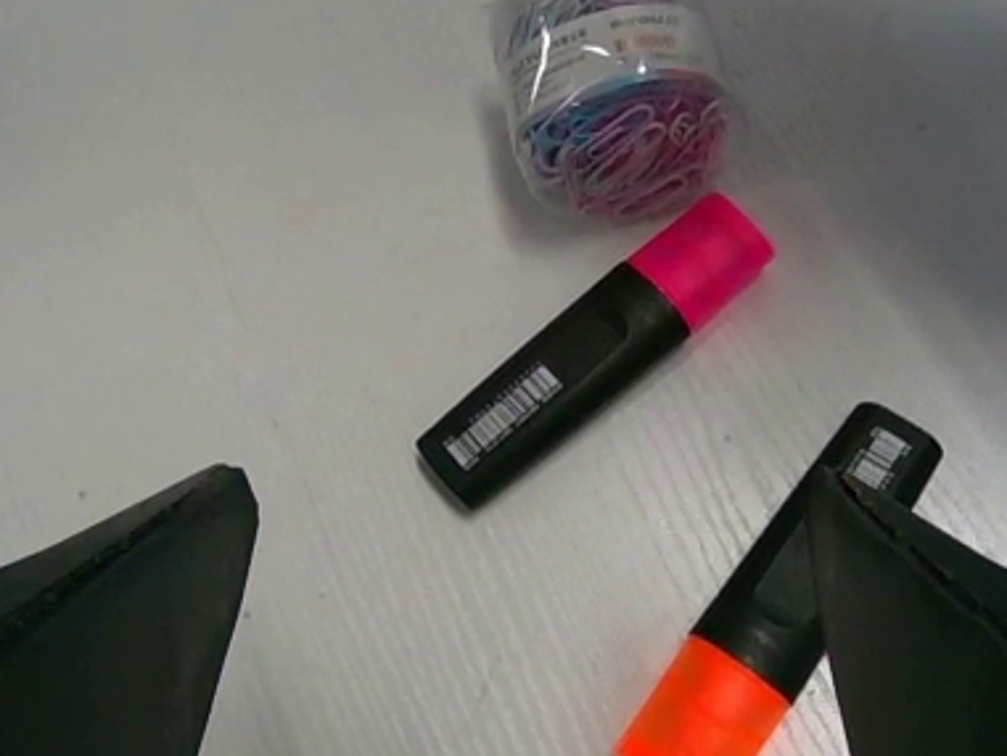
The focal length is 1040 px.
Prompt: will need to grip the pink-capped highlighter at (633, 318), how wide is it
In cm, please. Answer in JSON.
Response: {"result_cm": 2.6}

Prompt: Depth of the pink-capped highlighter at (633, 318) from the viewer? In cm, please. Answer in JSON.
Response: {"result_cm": 26.5}

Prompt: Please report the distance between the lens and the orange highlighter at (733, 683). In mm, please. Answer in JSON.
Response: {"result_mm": 226}

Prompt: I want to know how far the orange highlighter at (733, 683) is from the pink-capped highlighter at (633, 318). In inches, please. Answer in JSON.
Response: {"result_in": 3.7}

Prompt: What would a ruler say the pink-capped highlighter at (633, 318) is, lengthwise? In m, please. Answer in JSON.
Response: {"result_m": 0.105}

